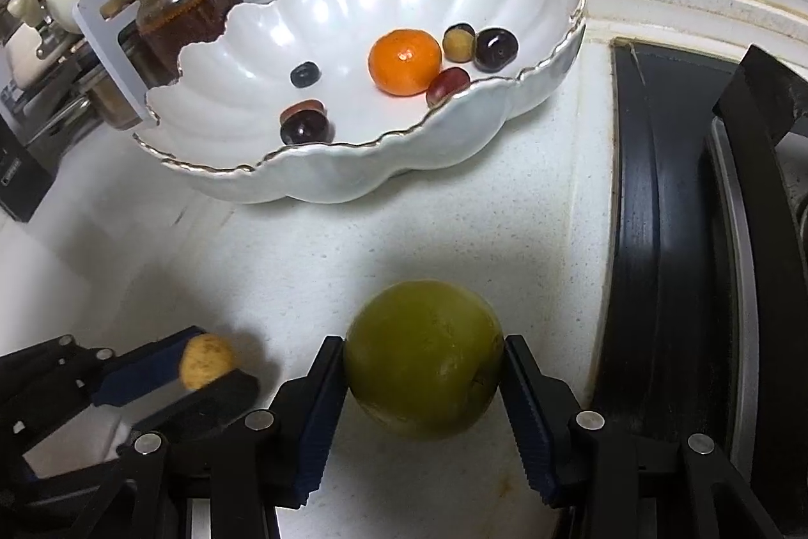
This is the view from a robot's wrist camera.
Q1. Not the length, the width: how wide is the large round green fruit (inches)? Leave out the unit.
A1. 1.7

